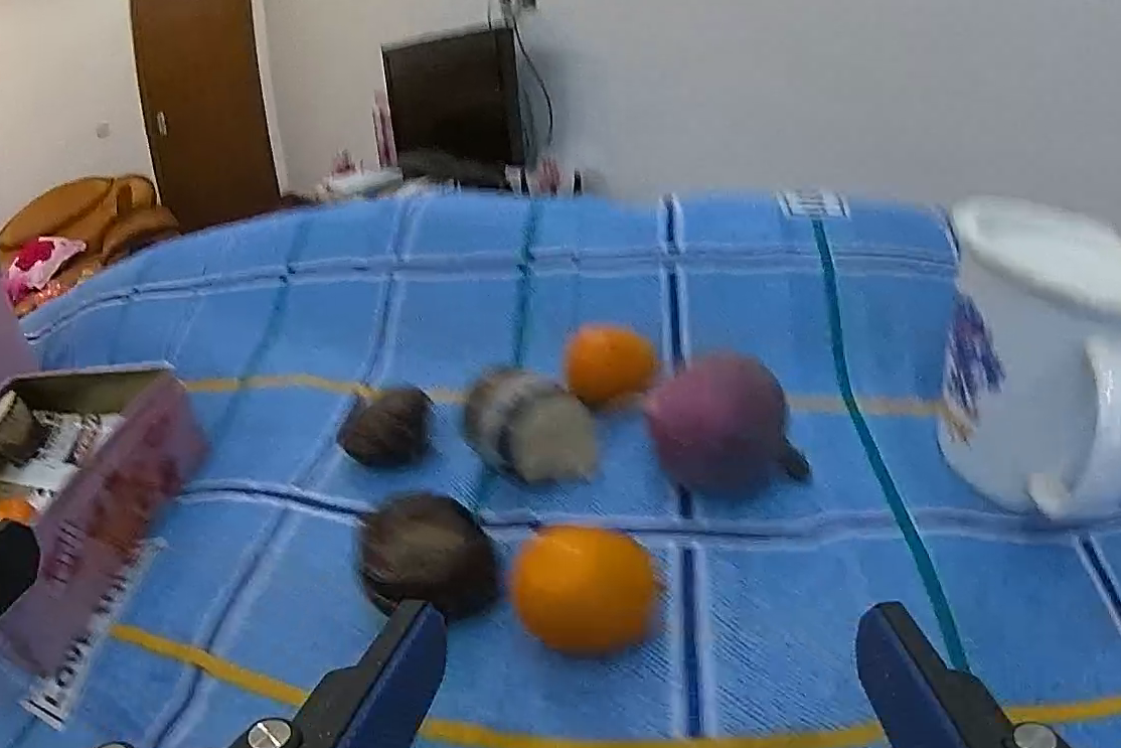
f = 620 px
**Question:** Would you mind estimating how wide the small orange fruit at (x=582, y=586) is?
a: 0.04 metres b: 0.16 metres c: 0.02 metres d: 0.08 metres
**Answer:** a

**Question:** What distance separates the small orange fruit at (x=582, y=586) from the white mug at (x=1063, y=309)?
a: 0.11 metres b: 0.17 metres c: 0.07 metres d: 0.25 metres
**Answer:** b

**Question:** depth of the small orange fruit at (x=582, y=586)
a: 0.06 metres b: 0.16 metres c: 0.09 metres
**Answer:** b

